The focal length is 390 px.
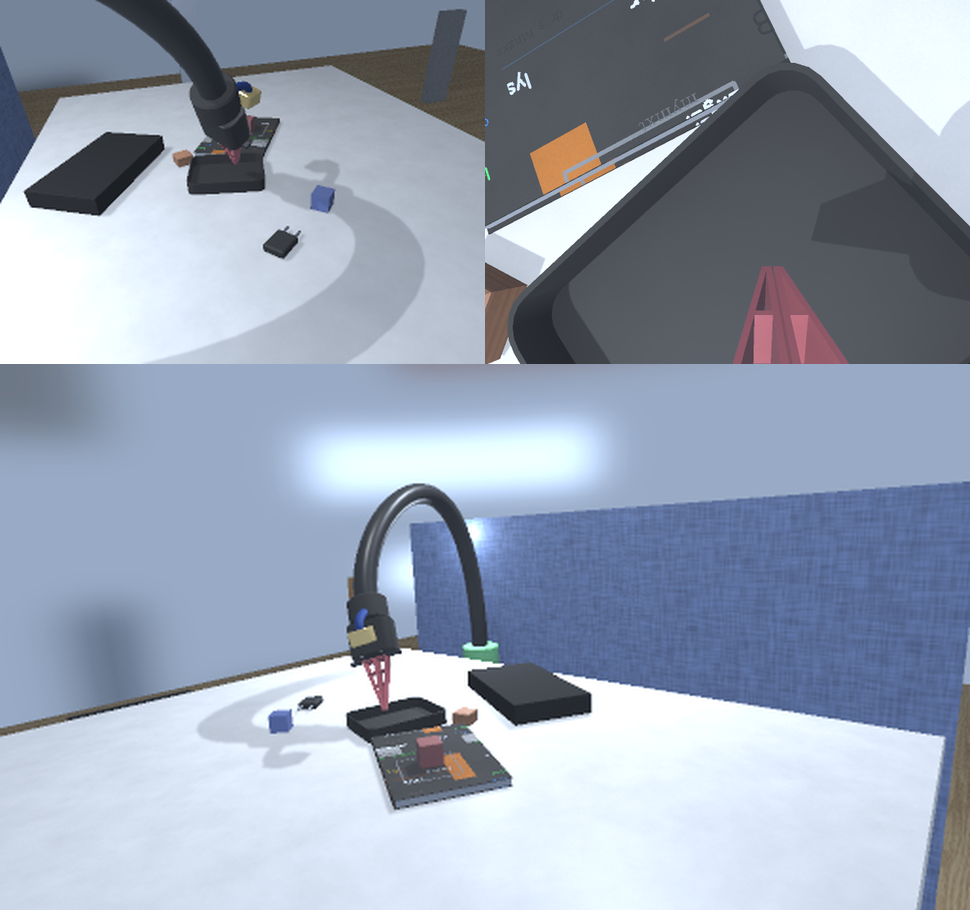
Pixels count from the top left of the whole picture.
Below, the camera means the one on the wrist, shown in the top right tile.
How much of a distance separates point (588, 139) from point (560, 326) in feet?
0.240

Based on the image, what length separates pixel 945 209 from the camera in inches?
4.06

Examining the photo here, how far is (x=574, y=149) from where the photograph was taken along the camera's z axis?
14.9 centimetres

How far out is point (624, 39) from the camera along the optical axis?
14.8cm

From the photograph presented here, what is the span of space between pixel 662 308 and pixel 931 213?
9.5 centimetres

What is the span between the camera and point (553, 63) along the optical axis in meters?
0.156

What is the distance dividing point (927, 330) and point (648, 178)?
0.322ft

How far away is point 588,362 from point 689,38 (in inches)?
4.92

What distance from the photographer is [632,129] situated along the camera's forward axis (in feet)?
0.470

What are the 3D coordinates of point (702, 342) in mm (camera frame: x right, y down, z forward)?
(-9, 56, 137)

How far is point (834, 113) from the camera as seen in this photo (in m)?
0.128

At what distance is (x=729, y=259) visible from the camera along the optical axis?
13.7cm

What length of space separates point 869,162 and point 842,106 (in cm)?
2.5

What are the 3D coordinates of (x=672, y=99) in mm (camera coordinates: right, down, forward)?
(-20, -29, 140)

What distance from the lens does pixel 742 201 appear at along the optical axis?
138 mm

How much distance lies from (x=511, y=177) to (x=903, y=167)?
0.141 metres

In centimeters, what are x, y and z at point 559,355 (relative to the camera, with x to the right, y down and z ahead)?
(-6.2, 6.4, 14.6)

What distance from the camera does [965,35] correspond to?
12.7cm
